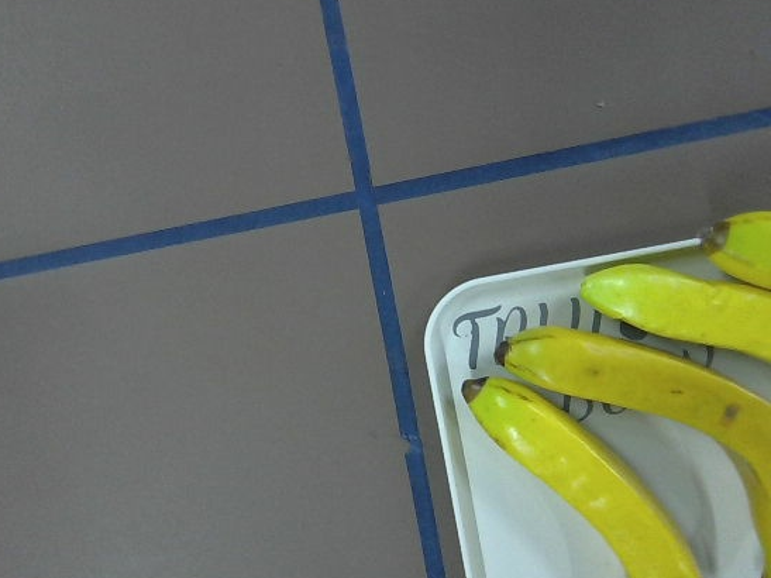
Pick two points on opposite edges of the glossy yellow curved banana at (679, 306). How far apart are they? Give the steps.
Real span: about 3.0 cm
Edge pixels: (672, 337), (687, 275)
Span in pixels = sqrt((687 - 672)^2 + (337 - 275)^2) = 64 px
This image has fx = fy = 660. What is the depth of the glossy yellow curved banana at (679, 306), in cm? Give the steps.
Depth = focal length * real span / span in pixels = 660 * 3.0 / 64 = 30.9 cm
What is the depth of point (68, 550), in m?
0.373
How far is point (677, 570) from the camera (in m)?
0.317
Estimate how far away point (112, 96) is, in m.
0.359
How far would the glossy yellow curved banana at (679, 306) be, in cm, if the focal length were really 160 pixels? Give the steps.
Depth = focal length * real span / span in pixels = 160 * 3.0 / 64 = 7.5 cm
